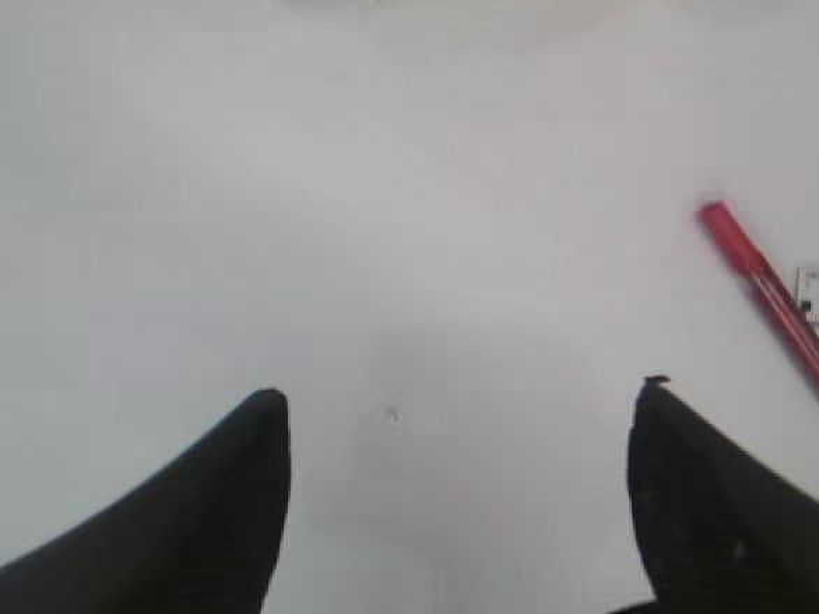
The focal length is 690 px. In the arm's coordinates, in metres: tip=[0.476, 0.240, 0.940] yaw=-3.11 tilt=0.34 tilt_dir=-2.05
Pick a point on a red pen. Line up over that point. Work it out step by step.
Red pen: at (769, 291)
Going straight down, the gripper lands at: (383, 300)
Offset right in the picture: about 0.174 m
Offset up in the picture: about 0.002 m
Picture right, in the arm's axes = (cos(yaw), sin(yaw)) = (cos(-3.11), sin(-3.11)) = (-1.000, -0.032)
Picture up, in the arm's axes = (-sin(yaw), cos(yaw)) = (0.032, -1.000)
Move = offset right * picture right + offset up * picture up = 0.174 * (-1.000, -0.032) + 0.002 * (0.032, -1.000) = (-0.174, -0.008) m
Goal = tip + move = (0.476, 0.240) + (-0.174, -0.008) = (0.302, 0.232) m
Length of the move = sqrt((-0.174)^2 + (-0.008)^2) = 0.174 m
Lined up before moving (within 0.02 m)? 0.174 >= 0.02, so no
